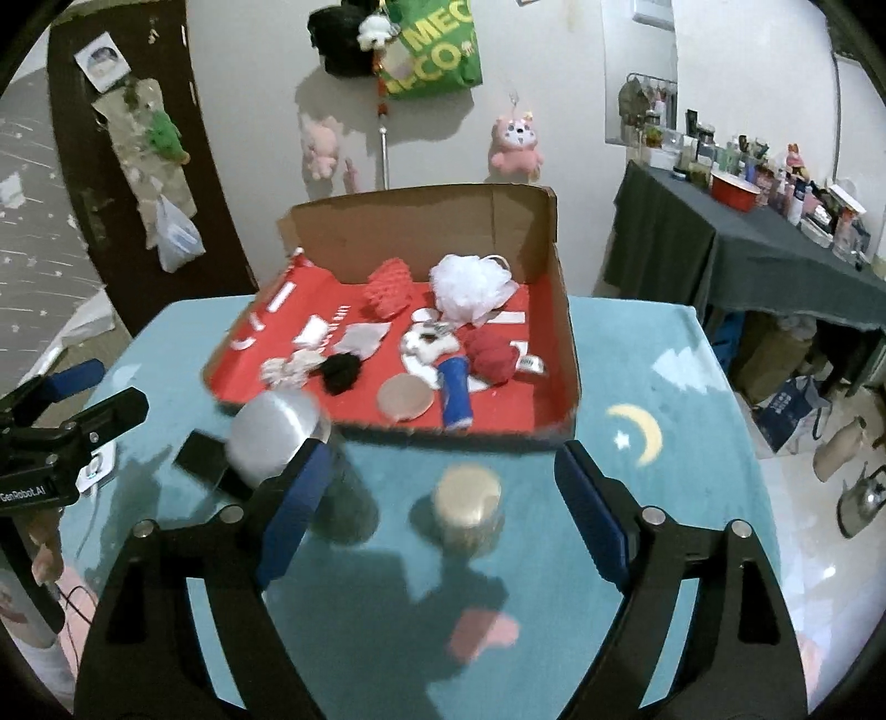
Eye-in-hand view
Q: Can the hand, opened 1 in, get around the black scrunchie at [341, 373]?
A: No.
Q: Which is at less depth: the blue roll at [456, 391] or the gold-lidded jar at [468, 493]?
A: The gold-lidded jar.
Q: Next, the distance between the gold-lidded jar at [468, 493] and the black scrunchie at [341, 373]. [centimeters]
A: About 19.3 cm.
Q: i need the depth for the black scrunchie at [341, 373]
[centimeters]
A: About 31.9 cm.
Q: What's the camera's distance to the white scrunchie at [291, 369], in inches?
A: About 13.2 in.
